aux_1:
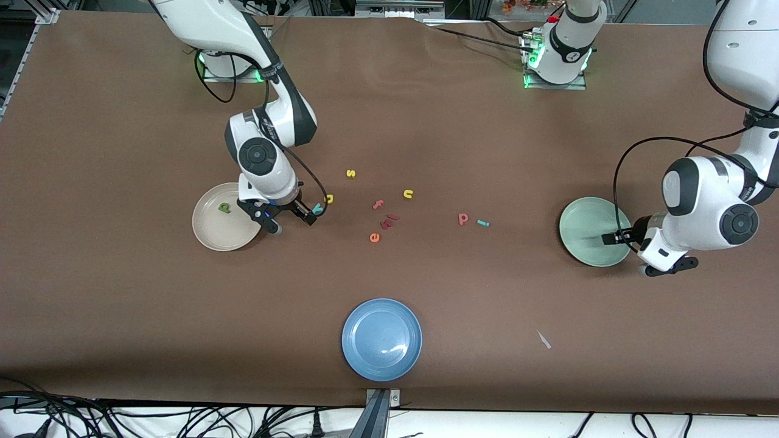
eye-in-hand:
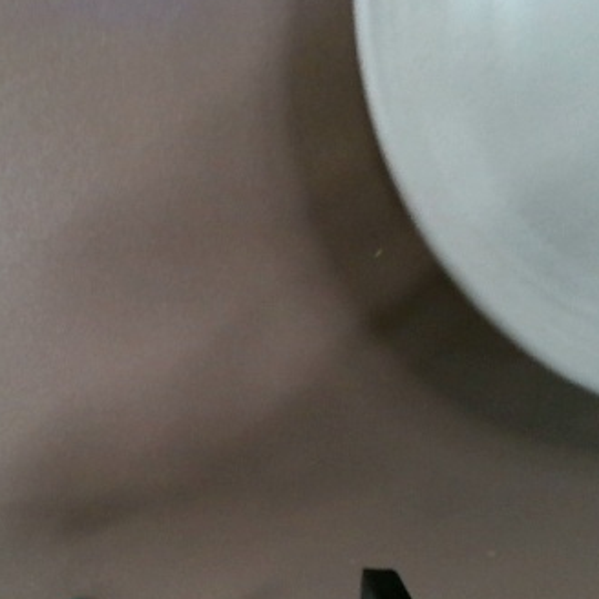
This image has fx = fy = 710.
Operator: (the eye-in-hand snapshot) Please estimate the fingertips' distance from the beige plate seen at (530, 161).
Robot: 136 mm
